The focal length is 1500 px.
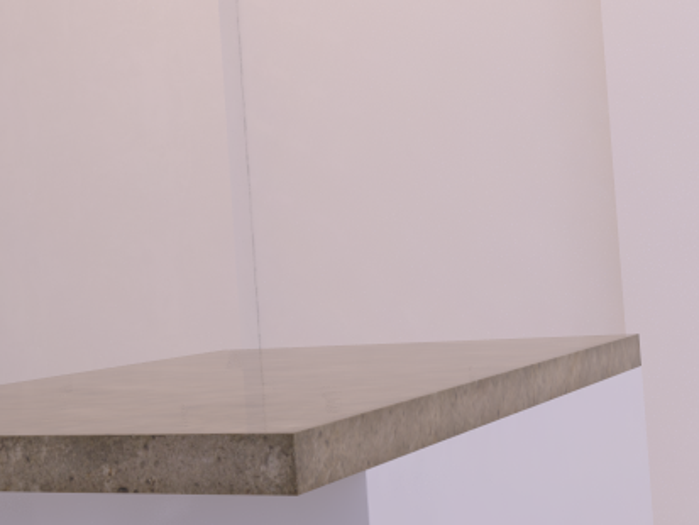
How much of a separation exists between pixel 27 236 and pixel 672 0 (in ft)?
7.56

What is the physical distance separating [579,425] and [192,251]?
3.26 meters

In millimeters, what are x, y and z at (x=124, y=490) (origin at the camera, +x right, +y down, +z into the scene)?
(-172, 174, 1140)

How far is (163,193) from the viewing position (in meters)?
5.02

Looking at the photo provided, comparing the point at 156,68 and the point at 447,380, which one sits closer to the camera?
the point at 447,380

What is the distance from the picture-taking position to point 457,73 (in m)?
4.77

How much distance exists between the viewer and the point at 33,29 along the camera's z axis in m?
5.21

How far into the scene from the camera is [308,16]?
496 centimetres

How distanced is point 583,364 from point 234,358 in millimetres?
525

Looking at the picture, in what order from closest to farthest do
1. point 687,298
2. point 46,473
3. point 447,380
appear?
point 46,473
point 447,380
point 687,298

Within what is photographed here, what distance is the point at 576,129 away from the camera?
4.64m

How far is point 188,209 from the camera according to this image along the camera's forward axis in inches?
196

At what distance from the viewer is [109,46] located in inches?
200

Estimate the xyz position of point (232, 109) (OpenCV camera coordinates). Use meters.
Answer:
(-0.39, -0.51, 4.97)

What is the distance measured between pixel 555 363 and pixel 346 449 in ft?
2.06

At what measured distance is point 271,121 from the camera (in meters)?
5.01

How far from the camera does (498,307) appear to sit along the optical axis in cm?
474

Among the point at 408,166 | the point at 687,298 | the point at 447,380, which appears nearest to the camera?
the point at 447,380

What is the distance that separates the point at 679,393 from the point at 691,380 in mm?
52

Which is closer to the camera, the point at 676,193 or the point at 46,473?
the point at 46,473

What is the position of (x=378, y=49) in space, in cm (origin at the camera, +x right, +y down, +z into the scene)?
(9, -68, 487)

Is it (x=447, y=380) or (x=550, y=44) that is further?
(x=550, y=44)

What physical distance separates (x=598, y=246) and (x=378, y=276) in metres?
0.71
